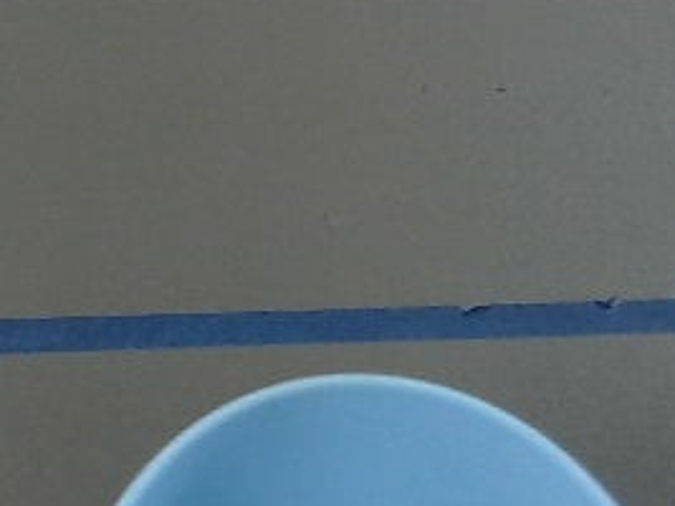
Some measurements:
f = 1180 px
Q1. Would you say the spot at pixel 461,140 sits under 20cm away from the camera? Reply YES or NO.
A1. NO

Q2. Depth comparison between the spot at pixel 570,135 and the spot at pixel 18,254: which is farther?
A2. spot at pixel 570,135

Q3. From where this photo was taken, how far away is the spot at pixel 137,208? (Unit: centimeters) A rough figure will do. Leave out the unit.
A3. 28

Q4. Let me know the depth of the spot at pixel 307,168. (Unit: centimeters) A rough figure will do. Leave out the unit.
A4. 30

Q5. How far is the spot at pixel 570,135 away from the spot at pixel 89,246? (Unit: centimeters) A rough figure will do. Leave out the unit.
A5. 13

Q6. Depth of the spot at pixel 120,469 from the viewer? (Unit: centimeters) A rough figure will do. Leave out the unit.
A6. 23

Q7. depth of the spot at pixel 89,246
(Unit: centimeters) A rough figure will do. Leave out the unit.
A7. 27

